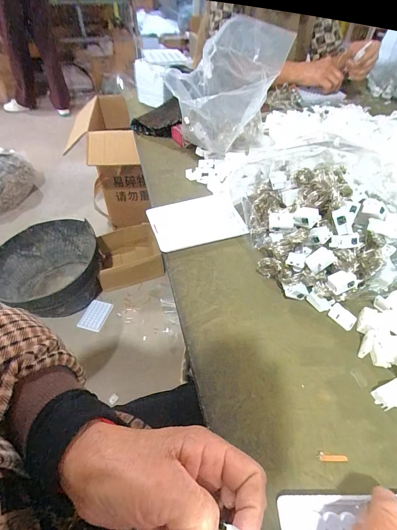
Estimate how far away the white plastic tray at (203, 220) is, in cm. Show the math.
Edge pixels: (152, 231), (238, 212)
Physical size: about 12.8 cm
Size in pixels = sqrt((238 - 152)^2 + (231 - 212)^2) = 88 px
Focal length: about 280 px
Depth = focal length * physical size / size in pixels = 280 * 12.8 / 88 = 40.7 cm
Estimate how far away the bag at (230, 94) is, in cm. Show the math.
Edge pixels: (249, 16), (203, 149)
Physical size: about 23.0 cm
Size in pixels = sqrt((249 - 203)^2 + (149 - 16)^2) = 141 px
Depth = focal length * physical size / size in pixels = 280 * 23.0 / 141 = 45.7 cm
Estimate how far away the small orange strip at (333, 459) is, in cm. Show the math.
Edge pixels: (319, 458), (348, 459)
Physical size: about 2.3 cm
Size in pixels = sqrt((348 - 319)^2 + (459 - 458)^2) = 29 px
Depth = focal length * physical size / size in pixels = 280 * 2.3 / 29 = 22.2 cm
